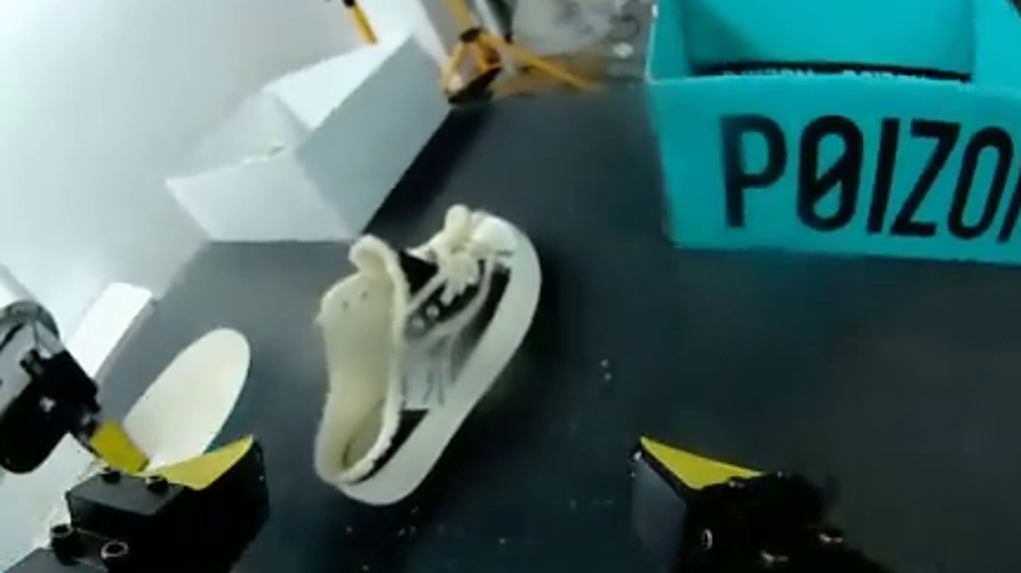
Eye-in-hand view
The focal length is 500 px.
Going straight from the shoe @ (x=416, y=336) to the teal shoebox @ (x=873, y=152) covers 340 mm.
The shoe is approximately 143 mm in width.
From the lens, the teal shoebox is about 235 mm away.
